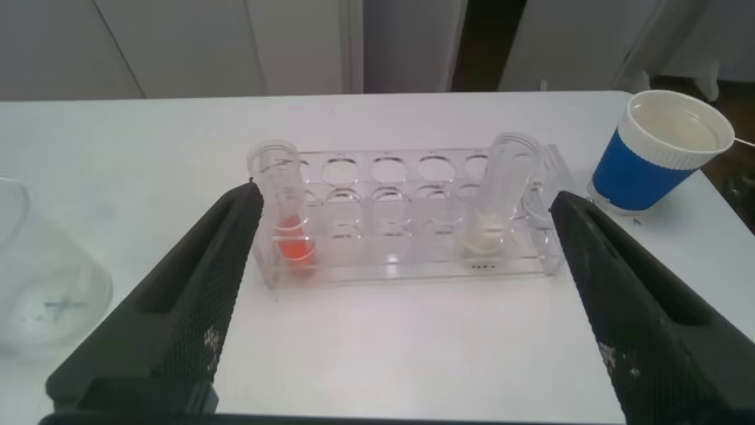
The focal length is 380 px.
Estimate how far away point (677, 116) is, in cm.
31.6
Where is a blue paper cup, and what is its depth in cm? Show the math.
Location: (656, 123)
Edges: (625, 113), (678, 183)
Span in the image = sqrt((678 - 625)^2 + (183 - 113)^2) = 88 px
Actual span: about 7.2 cm
Depth = focal length * actual span / span in the image = 380 * 7.2 / 88 = 31.1 cm
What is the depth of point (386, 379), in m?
0.261
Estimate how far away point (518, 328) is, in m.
0.285
